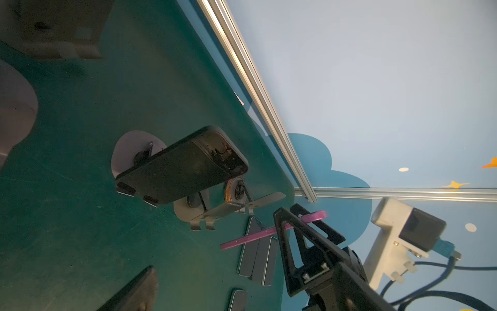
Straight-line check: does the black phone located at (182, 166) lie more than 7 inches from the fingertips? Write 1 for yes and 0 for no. 0
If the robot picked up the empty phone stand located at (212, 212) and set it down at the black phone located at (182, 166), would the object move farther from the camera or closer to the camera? Closer.
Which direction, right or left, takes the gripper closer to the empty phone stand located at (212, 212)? Left.
